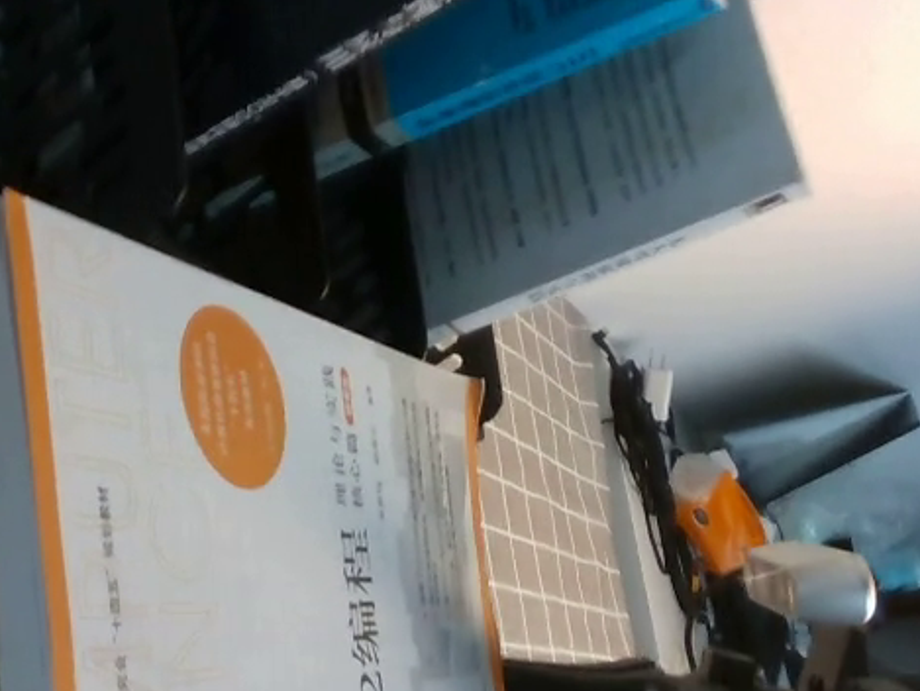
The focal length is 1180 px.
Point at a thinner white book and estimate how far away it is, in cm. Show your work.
Pixel: (662, 148)
Edge pixels: (412, 232), (773, 87)
Span in the image = √((773 - 412)² + (232 - 87)²) = 389 px
Real span ≈ 15.9 cm
Depth = focal length · real span / span in the image = 1180 · 15.9 / 389 = 48.2 cm
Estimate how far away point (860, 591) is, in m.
0.417
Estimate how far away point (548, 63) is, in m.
0.434
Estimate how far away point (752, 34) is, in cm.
44.1
